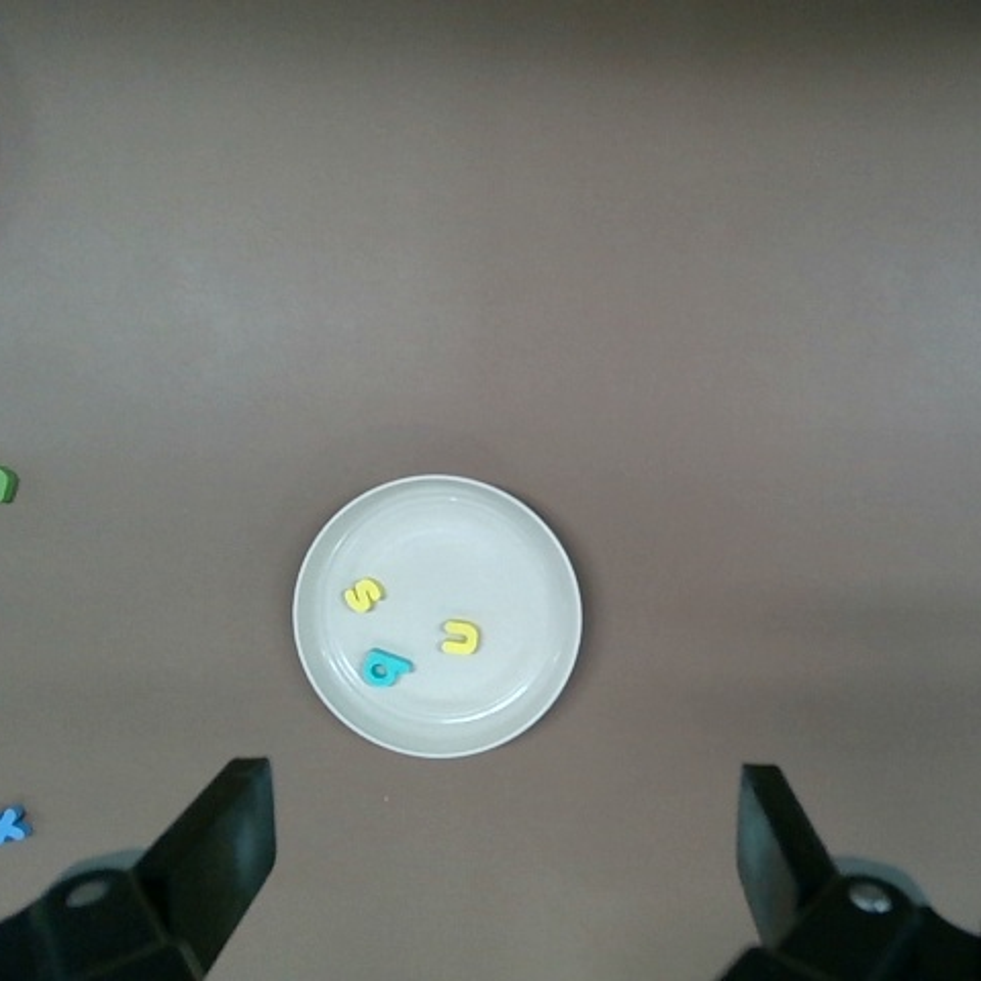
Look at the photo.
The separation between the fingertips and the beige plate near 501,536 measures 39 cm.
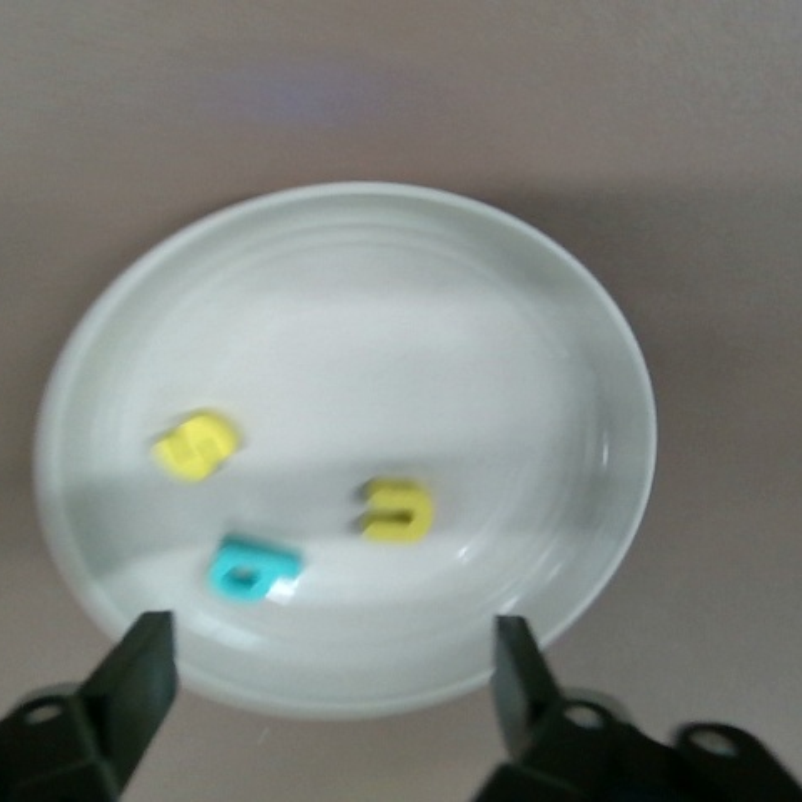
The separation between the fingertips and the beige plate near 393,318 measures 10 cm.
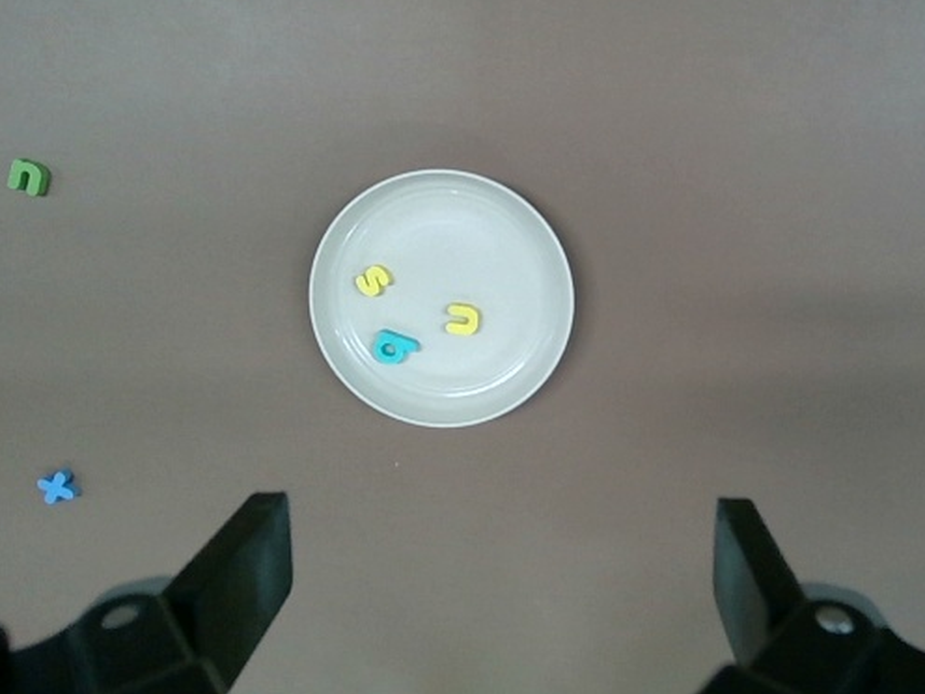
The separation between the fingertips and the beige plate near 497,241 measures 40 cm.
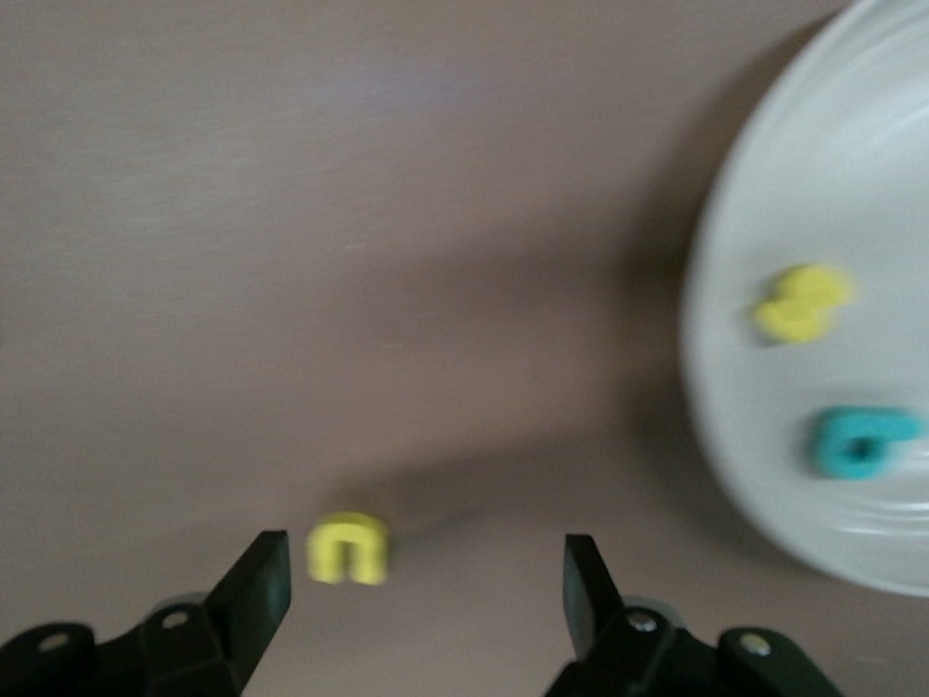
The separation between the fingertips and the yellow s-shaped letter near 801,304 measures 14 cm.
